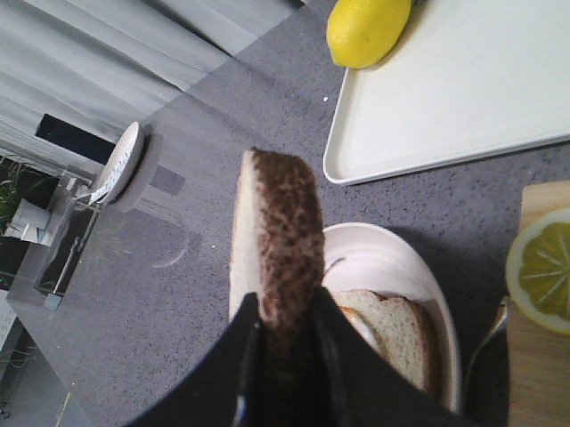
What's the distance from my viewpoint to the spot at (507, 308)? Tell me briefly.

Looks like 20.4 centimetres.

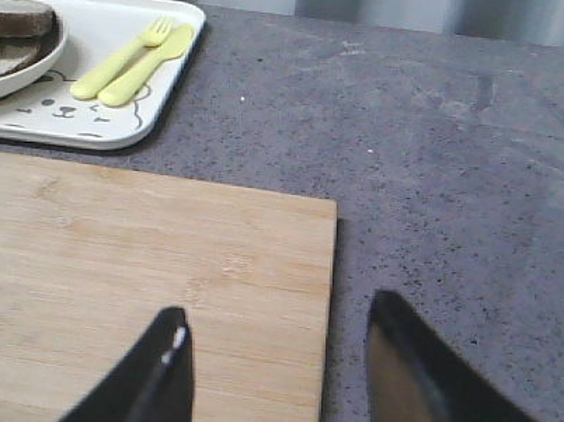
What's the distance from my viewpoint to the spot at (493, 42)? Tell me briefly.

Looks like 69.7 centimetres.

